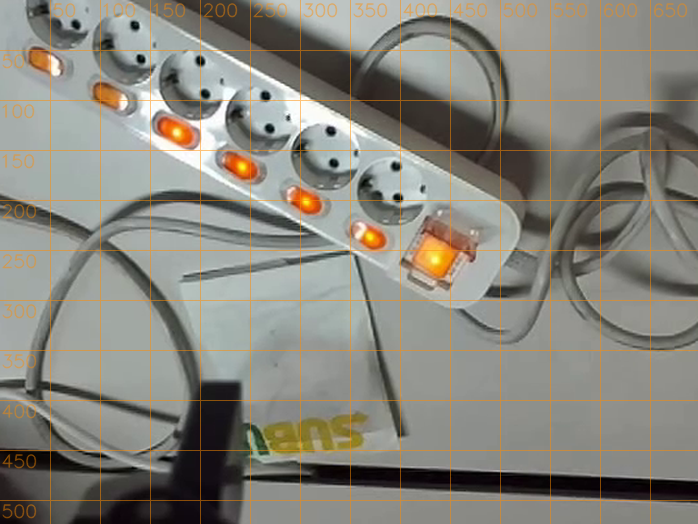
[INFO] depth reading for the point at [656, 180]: 55 cm
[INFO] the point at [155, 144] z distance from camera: 56 cm
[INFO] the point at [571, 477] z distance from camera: 68 cm
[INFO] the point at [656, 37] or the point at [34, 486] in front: The point at [656, 37]
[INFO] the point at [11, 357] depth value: 71 cm
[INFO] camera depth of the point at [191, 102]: 56 cm
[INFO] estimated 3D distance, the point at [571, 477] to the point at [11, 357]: 42 cm
